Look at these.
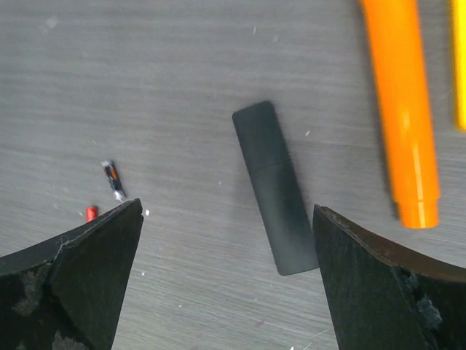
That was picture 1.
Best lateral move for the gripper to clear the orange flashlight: left.
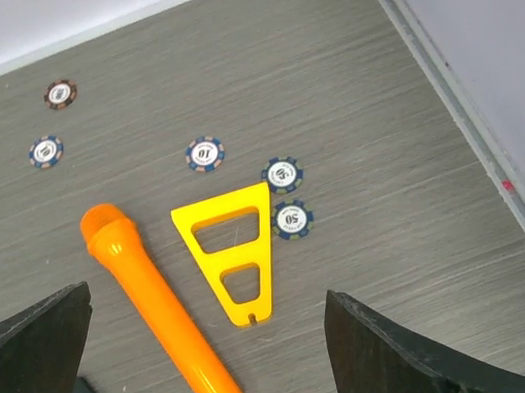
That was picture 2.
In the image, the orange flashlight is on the left.
